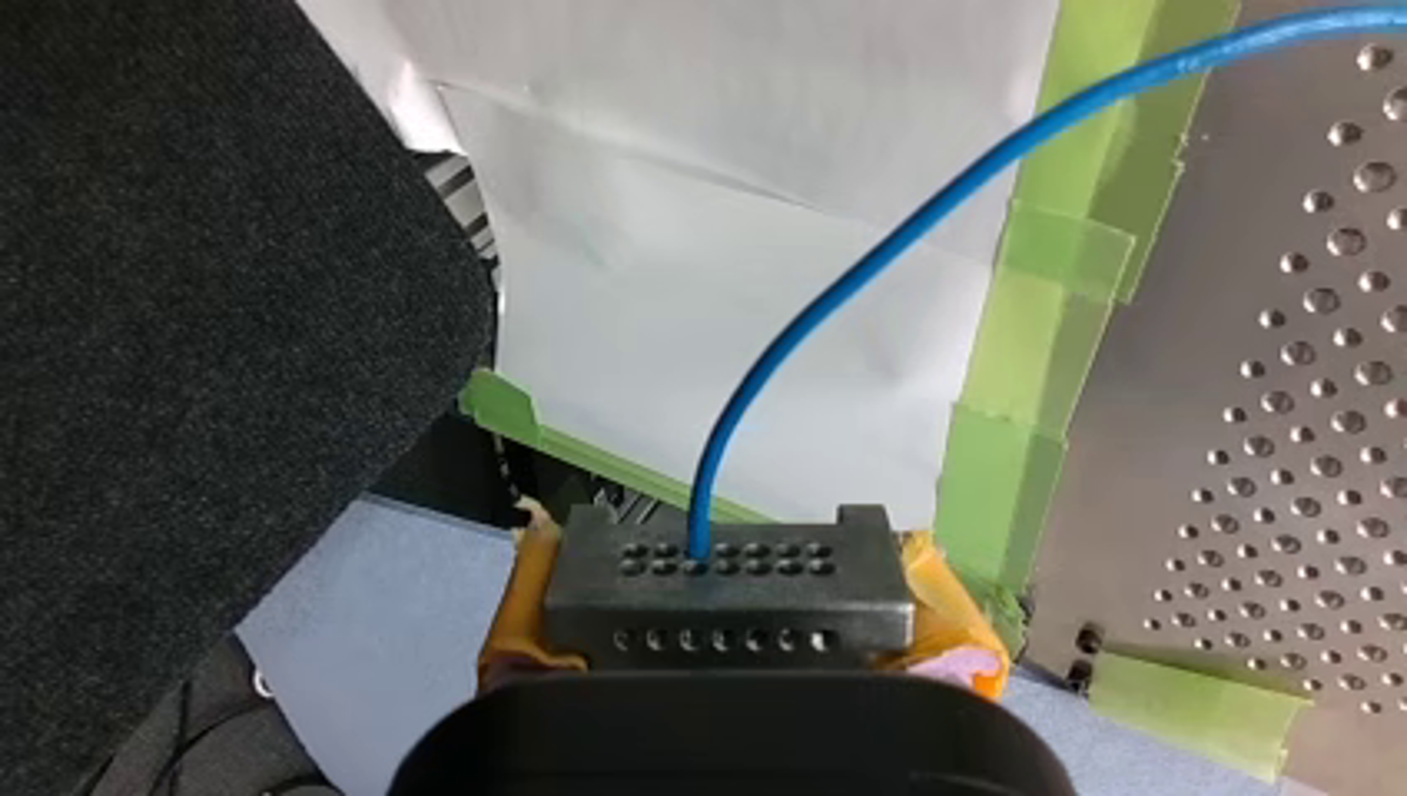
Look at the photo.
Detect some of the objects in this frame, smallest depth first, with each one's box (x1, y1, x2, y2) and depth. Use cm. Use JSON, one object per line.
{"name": "white paper sheet", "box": [302, 0, 1059, 524], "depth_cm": 40.5}
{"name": "black fabric chair", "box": [0, 0, 491, 796], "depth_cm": 43.2}
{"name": "white paper sheet", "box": [299, 0, 461, 153], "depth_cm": 45.9}

